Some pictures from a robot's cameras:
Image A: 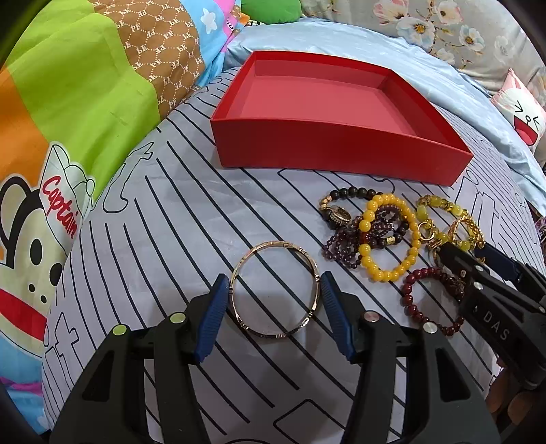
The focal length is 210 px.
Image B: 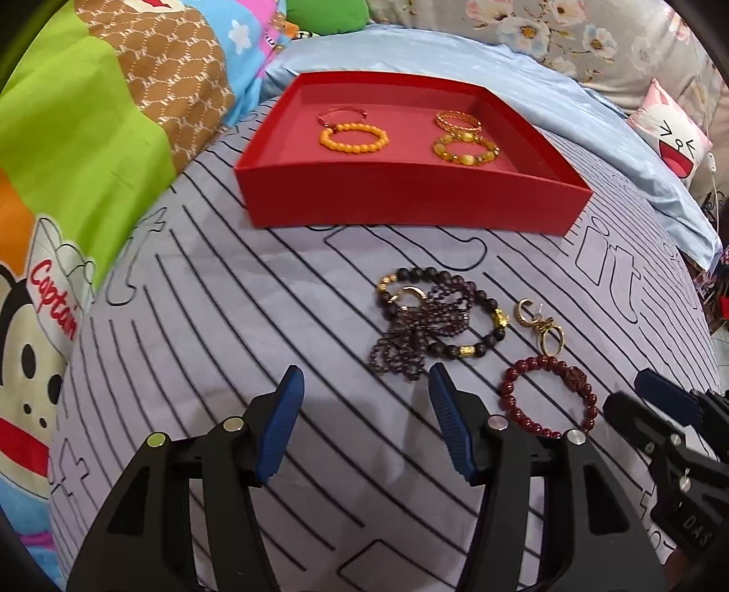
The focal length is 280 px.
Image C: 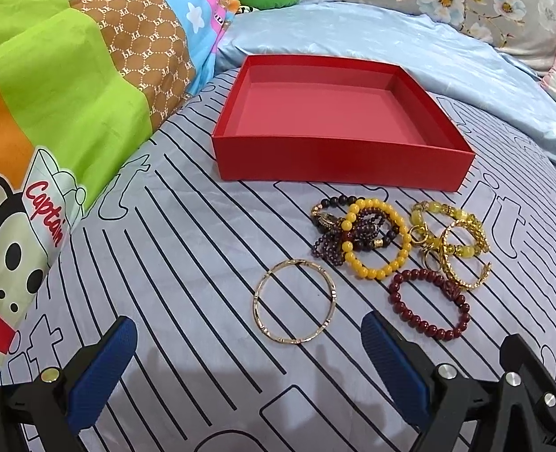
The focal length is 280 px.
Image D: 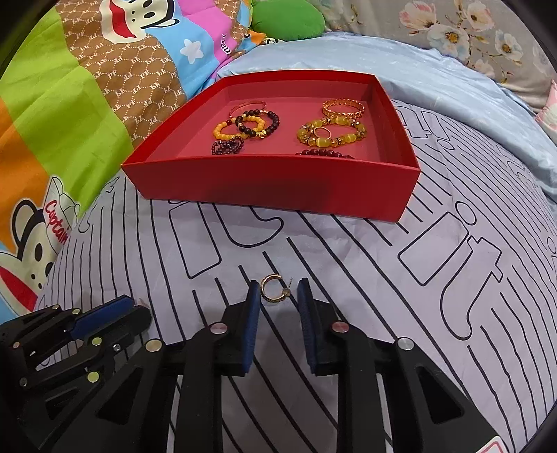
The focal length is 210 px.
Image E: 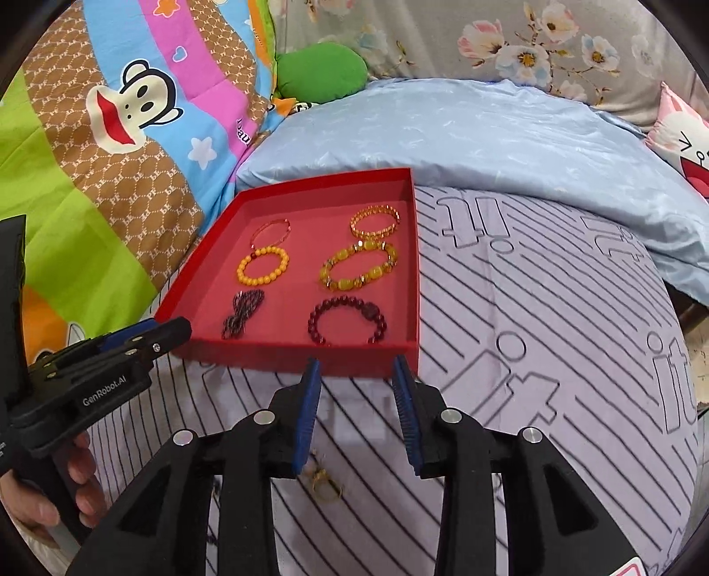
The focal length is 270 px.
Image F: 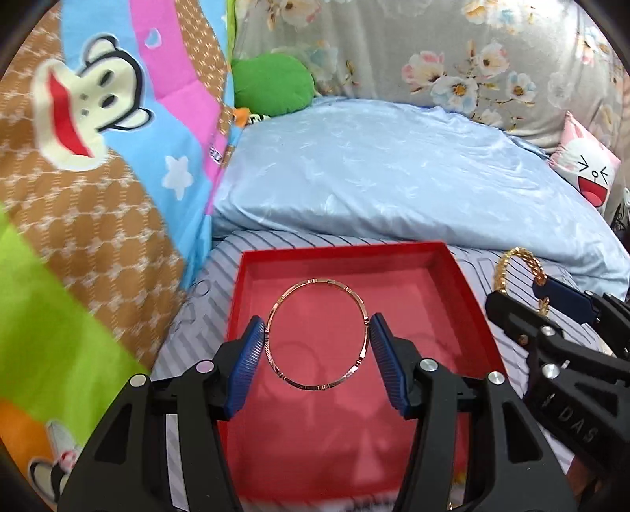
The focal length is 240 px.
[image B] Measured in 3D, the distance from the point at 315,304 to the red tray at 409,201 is 8.2 centimeters.
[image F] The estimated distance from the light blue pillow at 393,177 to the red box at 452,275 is 22.7 centimeters.
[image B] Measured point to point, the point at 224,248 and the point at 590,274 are 27.2 centimeters apart.
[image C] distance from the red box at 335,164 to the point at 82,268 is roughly 23.9 centimeters
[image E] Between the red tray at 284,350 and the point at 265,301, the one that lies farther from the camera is the point at 265,301.
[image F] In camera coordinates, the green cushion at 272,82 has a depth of 67.6 centimeters.
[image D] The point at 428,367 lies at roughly 5.0 centimeters from the camera.
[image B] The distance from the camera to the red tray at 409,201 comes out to 16.0 centimeters.
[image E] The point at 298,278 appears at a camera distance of 27.8 centimeters.
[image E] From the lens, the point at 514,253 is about 24.7 centimeters away.
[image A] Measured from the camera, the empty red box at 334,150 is 15.7 centimeters away.
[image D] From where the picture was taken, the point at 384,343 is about 7.1 centimeters away.
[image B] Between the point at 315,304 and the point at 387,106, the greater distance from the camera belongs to the point at 387,106.
